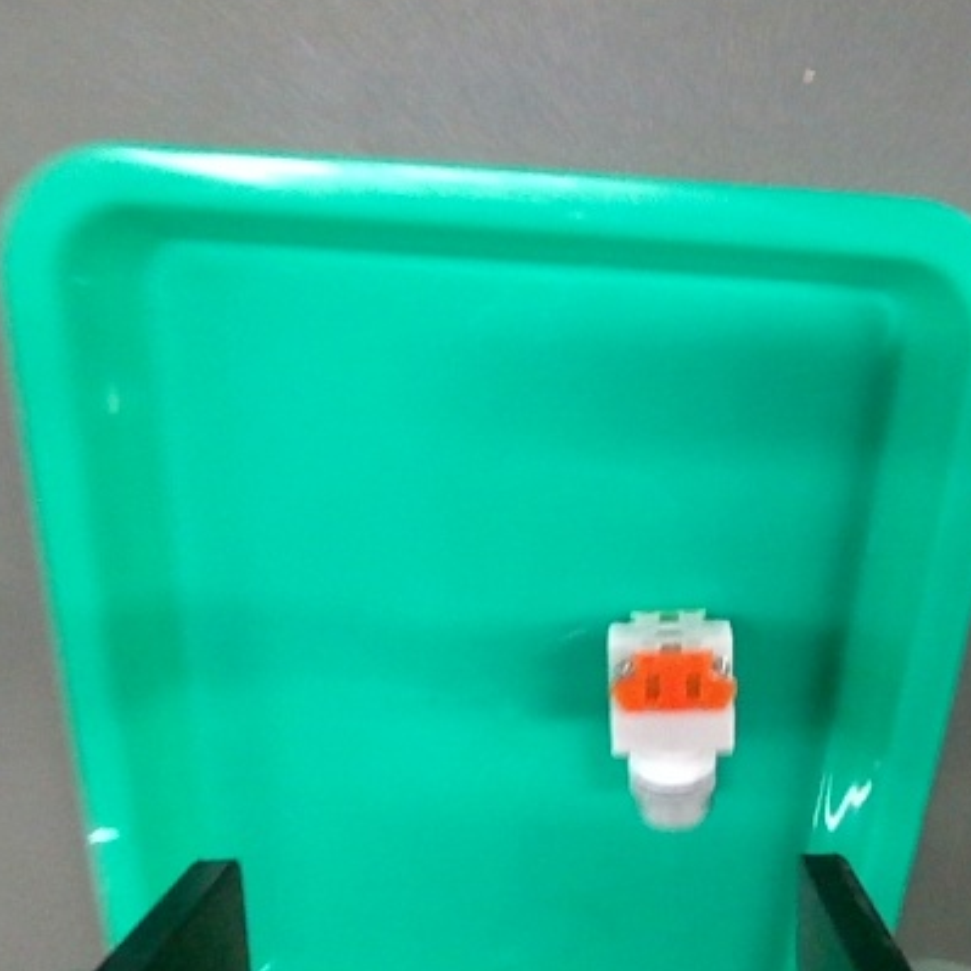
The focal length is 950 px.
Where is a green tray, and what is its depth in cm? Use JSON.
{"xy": [378, 429], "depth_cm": 27.7}
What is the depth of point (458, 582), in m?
0.295
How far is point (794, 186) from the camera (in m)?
0.249
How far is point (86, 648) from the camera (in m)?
0.278
